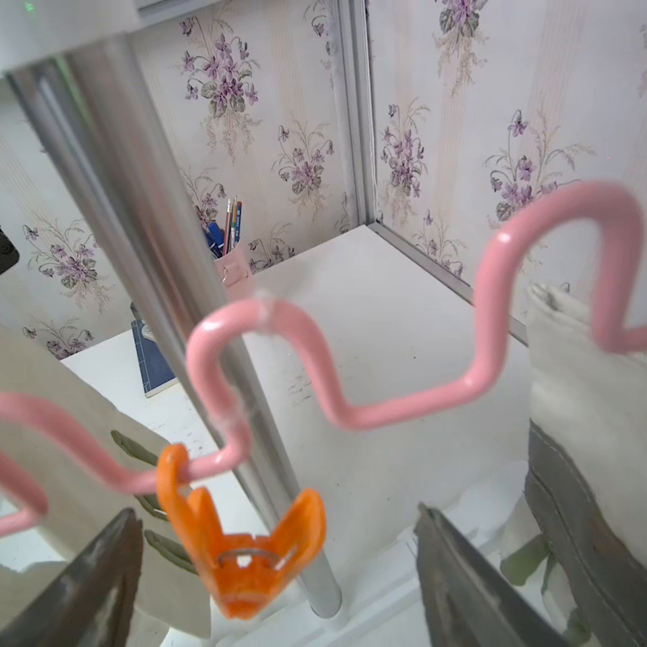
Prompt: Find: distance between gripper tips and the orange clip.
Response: 9 millimetres

